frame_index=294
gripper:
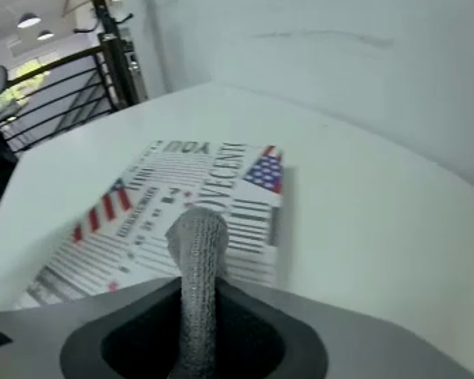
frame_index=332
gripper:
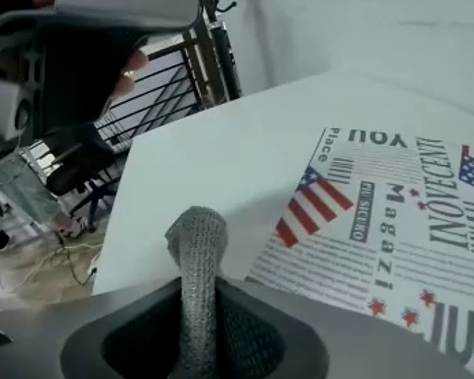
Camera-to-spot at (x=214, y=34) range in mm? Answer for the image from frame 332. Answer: 682 millimeters
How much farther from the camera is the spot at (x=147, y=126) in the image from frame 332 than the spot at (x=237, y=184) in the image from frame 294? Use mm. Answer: 2728 millimeters
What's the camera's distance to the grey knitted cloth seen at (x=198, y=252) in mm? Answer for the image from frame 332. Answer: 98 millimeters
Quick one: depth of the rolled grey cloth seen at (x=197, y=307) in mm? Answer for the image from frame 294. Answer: 85 millimeters
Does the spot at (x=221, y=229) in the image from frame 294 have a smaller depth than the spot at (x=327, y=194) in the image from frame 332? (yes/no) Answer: yes
